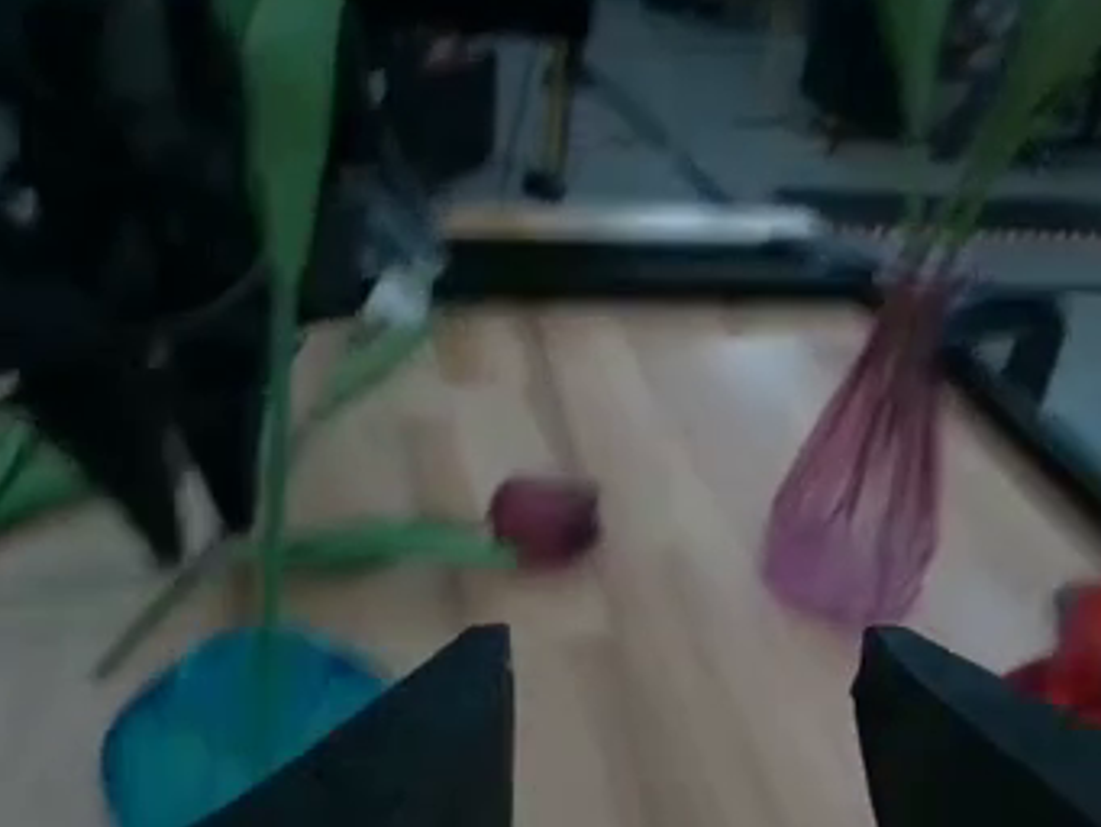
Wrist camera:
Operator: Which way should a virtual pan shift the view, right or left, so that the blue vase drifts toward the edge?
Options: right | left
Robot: right
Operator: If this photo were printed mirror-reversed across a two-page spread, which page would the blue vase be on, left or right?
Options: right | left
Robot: right
